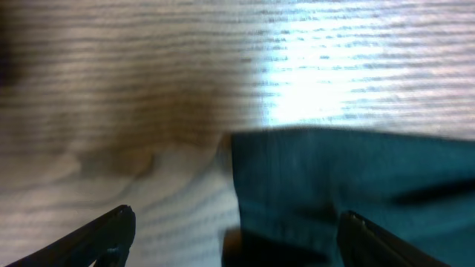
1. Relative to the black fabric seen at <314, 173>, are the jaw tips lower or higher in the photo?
lower
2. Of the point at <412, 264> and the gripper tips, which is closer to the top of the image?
the gripper tips
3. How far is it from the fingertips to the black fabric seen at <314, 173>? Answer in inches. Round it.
2 inches
